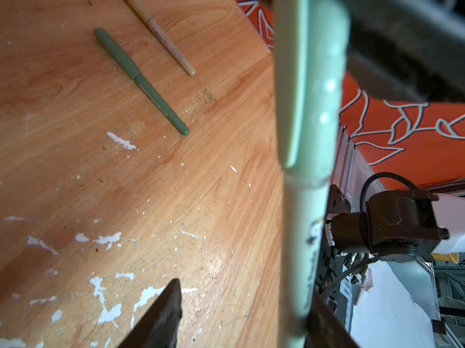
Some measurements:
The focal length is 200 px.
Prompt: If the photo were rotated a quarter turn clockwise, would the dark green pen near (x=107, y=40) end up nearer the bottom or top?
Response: Top.

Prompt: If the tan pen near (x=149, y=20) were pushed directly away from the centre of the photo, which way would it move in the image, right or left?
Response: Left.

